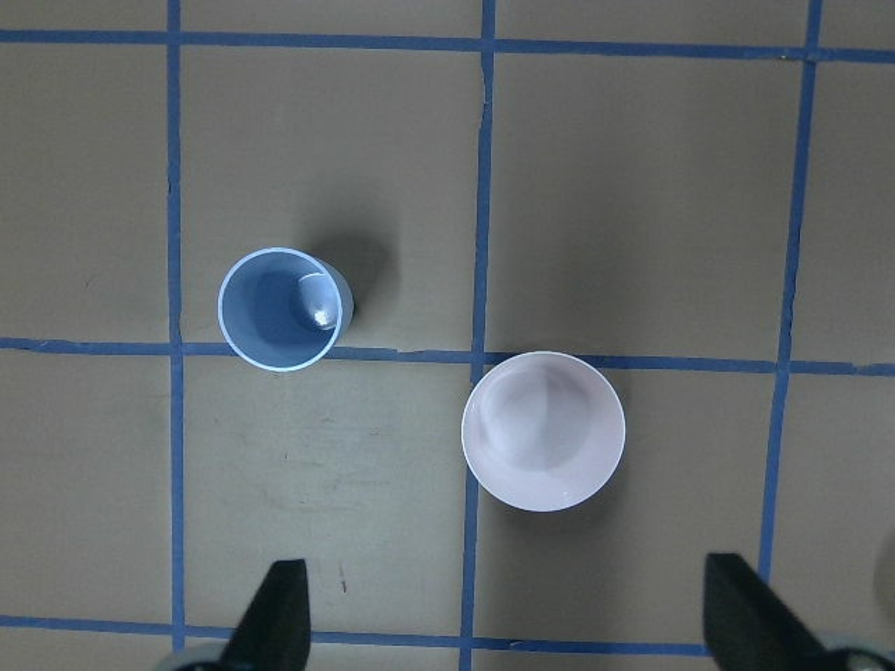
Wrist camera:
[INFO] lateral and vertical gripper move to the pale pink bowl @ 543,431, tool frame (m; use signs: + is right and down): (0.06, 0.06)
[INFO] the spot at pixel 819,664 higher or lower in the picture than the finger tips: lower
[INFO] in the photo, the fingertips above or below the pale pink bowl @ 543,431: below
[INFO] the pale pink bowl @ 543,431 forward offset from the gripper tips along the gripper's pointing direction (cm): 35
